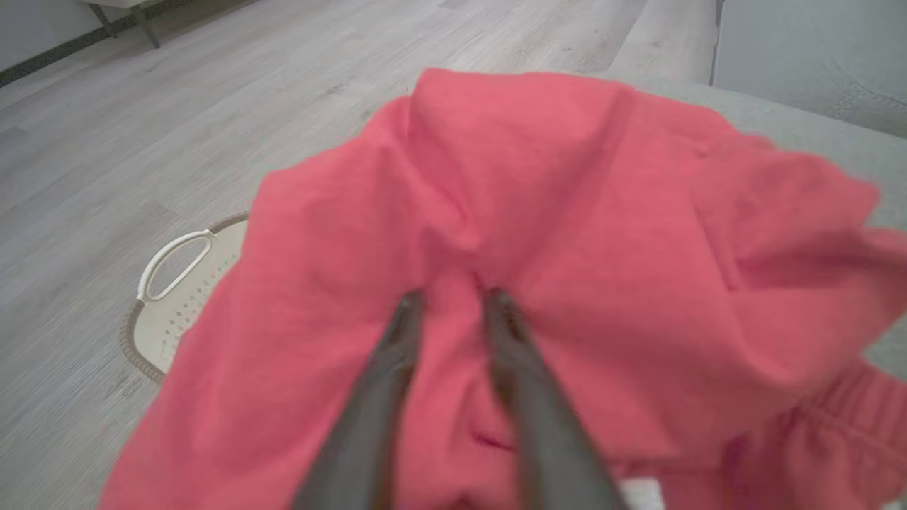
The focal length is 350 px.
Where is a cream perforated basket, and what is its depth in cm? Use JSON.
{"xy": [171, 297], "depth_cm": 43.5}
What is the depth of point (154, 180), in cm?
77.2
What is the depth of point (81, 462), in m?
0.43
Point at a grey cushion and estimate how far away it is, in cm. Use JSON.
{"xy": [815, 131], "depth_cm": 20.2}
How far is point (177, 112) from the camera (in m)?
0.94
